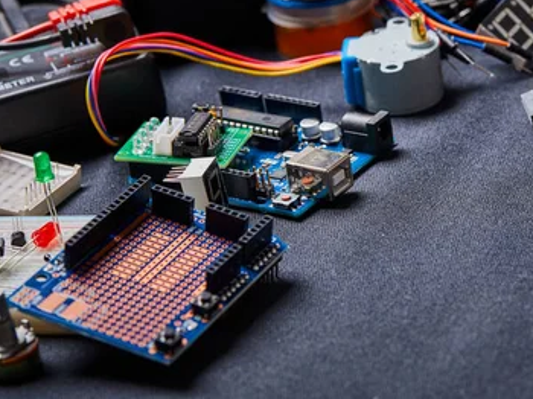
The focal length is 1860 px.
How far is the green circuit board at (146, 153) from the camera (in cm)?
60.5
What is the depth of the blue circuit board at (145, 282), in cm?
54.2
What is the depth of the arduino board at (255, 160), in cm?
60.4
